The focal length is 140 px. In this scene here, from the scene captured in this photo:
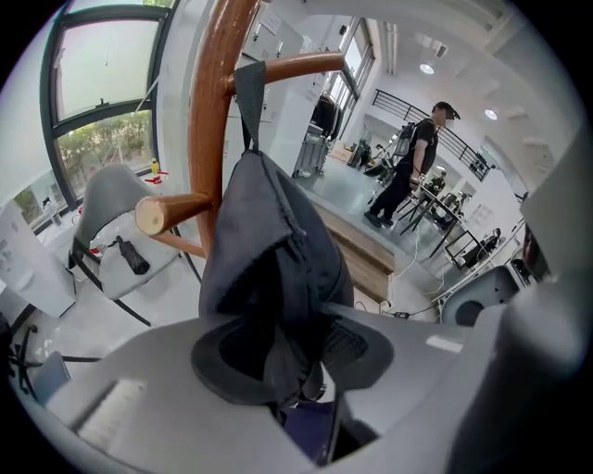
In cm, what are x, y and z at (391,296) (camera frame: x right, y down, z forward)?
(107.2, 67.2, 125.6)

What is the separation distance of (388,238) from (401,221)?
109.6 cm

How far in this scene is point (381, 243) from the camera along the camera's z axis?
1644mm

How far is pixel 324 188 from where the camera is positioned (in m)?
2.053

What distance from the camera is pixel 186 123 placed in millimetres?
559

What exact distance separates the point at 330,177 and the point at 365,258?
1.816 m

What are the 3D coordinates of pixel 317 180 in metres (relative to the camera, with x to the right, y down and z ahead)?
(0.411, -0.892, 2.202)

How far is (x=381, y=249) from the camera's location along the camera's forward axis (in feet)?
5.139

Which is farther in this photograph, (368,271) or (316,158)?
(316,158)

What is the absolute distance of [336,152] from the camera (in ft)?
15.244

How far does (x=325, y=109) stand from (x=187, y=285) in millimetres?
3417

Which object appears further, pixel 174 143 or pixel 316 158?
pixel 316 158

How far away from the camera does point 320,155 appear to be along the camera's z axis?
2384 millimetres

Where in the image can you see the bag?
(269, 249)

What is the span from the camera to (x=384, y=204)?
1590mm

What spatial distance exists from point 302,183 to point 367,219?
3.407 feet

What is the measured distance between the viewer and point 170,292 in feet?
3.256

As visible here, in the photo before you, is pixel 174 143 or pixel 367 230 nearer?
pixel 174 143
